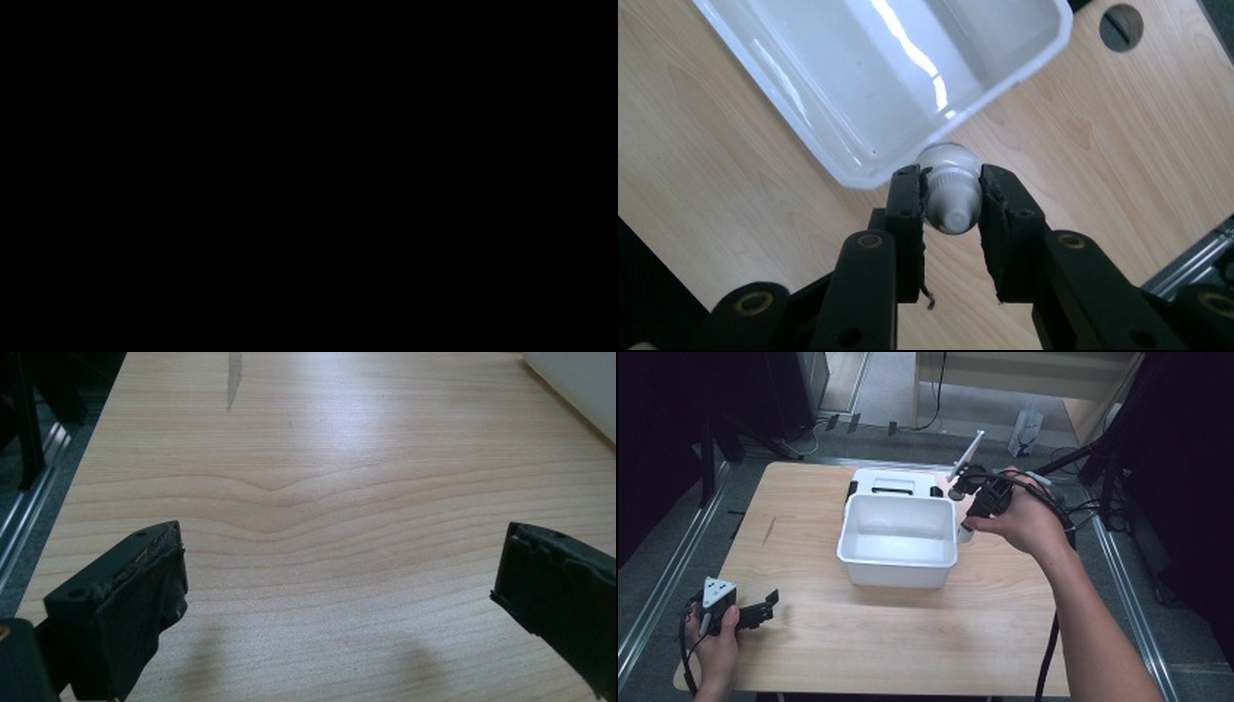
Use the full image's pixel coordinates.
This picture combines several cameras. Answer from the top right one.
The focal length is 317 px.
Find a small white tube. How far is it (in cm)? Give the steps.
Pixel: (951, 192)
Edges: (927, 188), (980, 188)
Span in pixels = 980 - 927 = 53 px
True span ≈ 1.7 cm
Depth = focal length · true span / span in pixels = 317 · 1.7 / 53 = 10.2 cm
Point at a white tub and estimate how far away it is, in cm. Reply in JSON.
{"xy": [858, 80], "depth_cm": 30.5}
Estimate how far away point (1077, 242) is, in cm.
7.2
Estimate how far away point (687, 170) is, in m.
0.298
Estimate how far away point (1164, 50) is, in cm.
33.7
